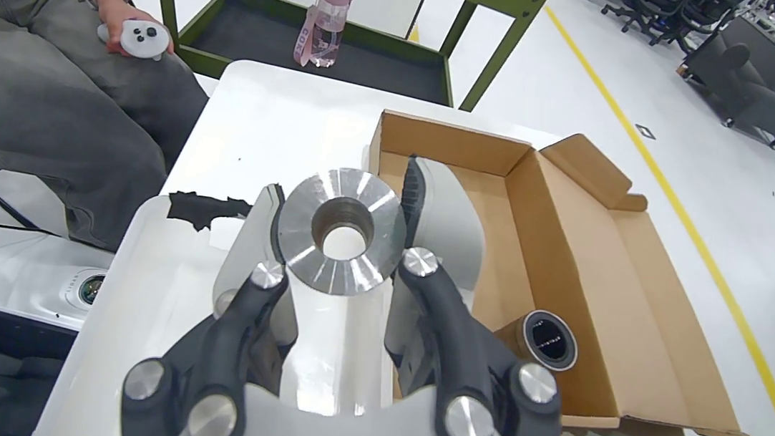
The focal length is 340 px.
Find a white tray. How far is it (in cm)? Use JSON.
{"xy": [146, 281], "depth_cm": 31.1}
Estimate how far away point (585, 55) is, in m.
2.476
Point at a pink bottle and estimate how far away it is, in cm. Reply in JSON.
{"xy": [324, 24], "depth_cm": 81.4}
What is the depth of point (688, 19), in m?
2.816
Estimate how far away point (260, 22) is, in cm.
93.1
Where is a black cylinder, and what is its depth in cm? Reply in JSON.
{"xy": [547, 338], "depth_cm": 30.0}
